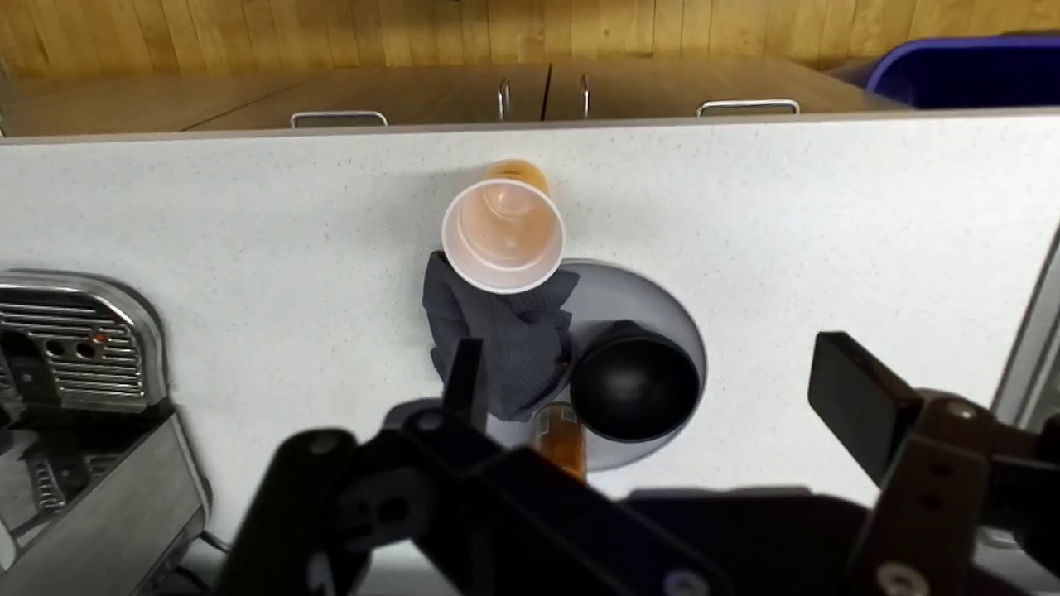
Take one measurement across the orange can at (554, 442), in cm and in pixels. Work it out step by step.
Real span ≈ 5.0 cm
Edges: (536, 442), (585, 442)
Apparent span = 585 - 536 = 49 px
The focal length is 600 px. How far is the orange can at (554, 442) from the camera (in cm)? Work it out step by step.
Depth = focal length × real span / apparent span = 600 × 5.0 / 49 = 61.2 cm
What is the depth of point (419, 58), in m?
1.352
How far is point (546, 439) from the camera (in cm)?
61.3
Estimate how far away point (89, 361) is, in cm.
61.1
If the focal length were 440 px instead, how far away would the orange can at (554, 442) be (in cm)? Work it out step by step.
Depth = focal length × real span / apparent span = 440 × 5.0 / 49 = 44.9 cm
